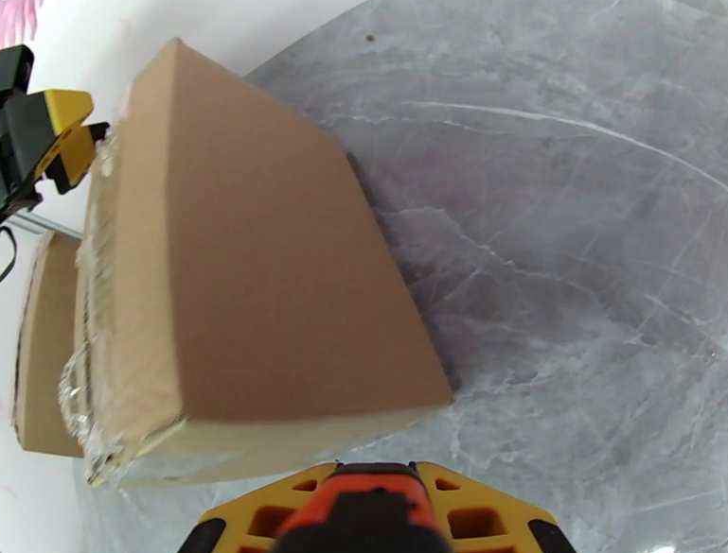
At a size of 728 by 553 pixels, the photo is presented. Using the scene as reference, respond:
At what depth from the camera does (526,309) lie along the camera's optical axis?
0.217m

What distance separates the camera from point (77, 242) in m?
0.318

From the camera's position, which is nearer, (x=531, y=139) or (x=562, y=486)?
(x=562, y=486)

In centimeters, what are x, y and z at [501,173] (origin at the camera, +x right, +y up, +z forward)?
(9.1, 6.8, 24.8)

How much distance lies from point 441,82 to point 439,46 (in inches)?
1.90

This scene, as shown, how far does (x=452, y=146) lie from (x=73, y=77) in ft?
1.741

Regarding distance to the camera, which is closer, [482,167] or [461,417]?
[461,417]

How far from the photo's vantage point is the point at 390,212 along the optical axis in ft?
0.938

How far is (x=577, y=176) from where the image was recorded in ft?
0.718

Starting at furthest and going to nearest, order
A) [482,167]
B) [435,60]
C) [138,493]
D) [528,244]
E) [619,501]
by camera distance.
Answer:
[138,493], [435,60], [482,167], [528,244], [619,501]

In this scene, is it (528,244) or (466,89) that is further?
(466,89)

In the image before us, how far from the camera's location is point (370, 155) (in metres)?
0.312

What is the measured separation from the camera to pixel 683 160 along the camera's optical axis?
18.0cm

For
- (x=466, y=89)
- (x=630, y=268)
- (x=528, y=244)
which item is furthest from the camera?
(x=466, y=89)

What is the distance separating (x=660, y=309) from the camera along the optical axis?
0.173 meters

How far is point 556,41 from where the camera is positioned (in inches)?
9.80

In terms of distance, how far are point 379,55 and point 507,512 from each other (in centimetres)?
38.6

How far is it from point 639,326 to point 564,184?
0.326 ft

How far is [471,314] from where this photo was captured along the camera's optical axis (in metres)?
0.234

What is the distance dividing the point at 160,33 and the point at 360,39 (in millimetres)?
261

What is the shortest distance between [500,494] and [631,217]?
198 millimetres

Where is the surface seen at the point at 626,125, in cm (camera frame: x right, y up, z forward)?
(17.4, 10.2, 20.6)

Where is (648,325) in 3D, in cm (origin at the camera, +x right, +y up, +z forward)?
(15.5, -2.7, 17.5)
